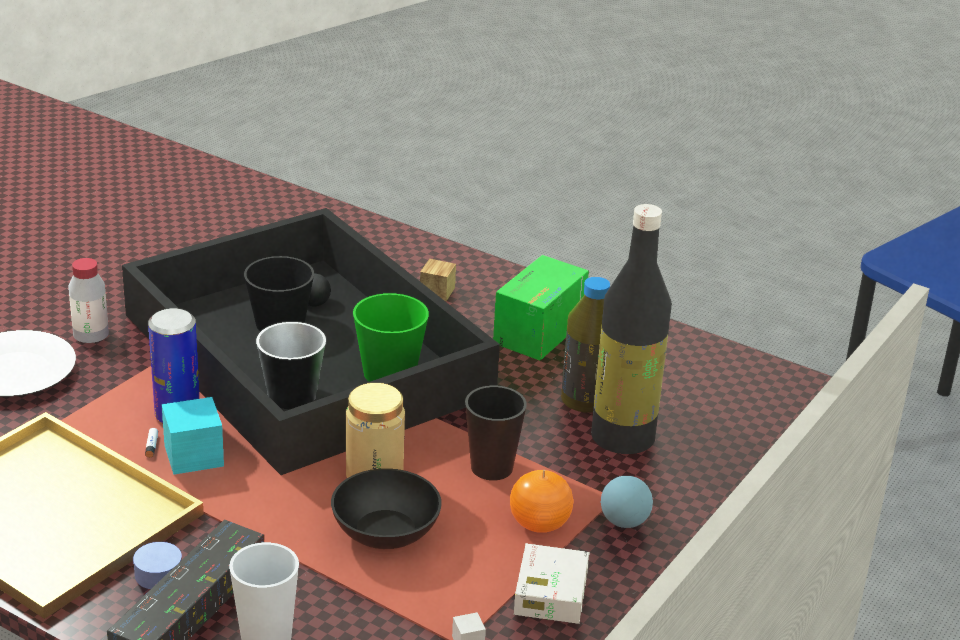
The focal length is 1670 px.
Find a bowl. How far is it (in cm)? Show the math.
Position in the image: (386, 507)
Edge pixels: (332, 508), (440, 508)
Span in pixels = 440 - 332 = 108 px
Actual span: about 11.6 cm
Distance = focal length * actual span / span in pixels = 1670 * 11.6 / 108 = 179.4 cm
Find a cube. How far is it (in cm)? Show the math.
Position in the image: (193, 435)
Edge pixels: (188, 401), (198, 470)
Span in pixels = sqrt((198 - 188)^2 + (470 - 401)^2) = 70 px
Actual span: about 7.9 cm
Distance = focal length * actual span / span in pixels = 1670 * 7.9 / 70 = 188.5 cm
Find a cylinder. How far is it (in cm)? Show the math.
Position in the image: (154, 562)
Edge pixels: (135, 578), (171, 544)
Span in pixels = sqrt((171 - 135)^2 + (578 - 544)^2) = 50 px
Actual span: about 5.2 cm
Distance = focal length * actual span / span in pixels = 1670 * 5.2 / 50 = 173.7 cm
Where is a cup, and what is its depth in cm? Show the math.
Position in the image: (279, 290)
Edge pixels: (249, 297), (311, 284)
Span in pixels = sqrt((311 - 249)^2 + (297 - 284)^2) = 63 px
Actual span: about 7.9 cm
Distance = focal length * actual span / span in pixels = 1670 * 7.9 / 63 = 209.4 cm
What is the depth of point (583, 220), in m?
4.143
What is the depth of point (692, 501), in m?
1.874
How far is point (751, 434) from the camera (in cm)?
199.0
